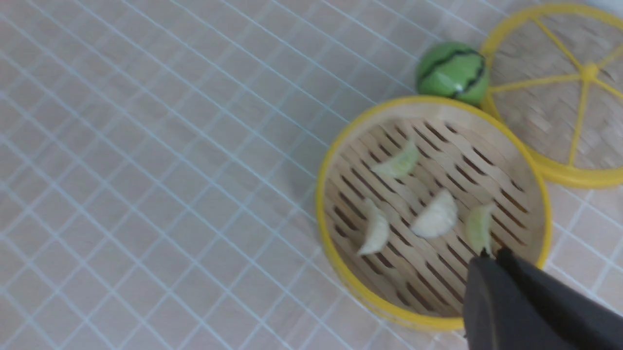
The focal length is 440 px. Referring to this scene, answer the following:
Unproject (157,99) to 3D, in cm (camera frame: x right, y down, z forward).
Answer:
(-21.1, -10.9, 57.4)

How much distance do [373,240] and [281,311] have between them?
12.7 centimetres

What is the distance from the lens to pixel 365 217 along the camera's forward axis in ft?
1.55

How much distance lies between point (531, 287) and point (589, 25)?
0.56 metres

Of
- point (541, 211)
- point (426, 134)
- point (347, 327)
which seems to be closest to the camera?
point (541, 211)

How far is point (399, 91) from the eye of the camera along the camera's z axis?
0.54m

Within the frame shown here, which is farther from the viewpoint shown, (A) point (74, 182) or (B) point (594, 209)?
(A) point (74, 182)

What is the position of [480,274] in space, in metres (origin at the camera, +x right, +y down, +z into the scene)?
(0.036, 0.020, 0.099)

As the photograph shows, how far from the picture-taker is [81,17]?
62.5 cm

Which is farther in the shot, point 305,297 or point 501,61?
point 501,61

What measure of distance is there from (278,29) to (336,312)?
369mm

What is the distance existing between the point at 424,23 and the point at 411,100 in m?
0.15

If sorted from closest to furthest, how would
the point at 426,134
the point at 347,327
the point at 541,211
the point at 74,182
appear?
the point at 541,211 < the point at 347,327 < the point at 426,134 < the point at 74,182

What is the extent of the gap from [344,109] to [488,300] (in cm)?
46.5

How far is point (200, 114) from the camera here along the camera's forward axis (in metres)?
0.56

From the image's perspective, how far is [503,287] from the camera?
0.09 metres

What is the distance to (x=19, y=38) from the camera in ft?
2.05

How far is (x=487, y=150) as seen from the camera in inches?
18.87

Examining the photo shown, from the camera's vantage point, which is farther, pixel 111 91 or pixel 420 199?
pixel 111 91

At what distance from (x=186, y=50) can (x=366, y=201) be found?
327 mm

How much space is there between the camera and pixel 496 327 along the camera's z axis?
0.08m

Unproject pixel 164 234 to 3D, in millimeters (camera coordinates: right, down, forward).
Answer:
(-182, 59, 514)

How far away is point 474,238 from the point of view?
0.45 m
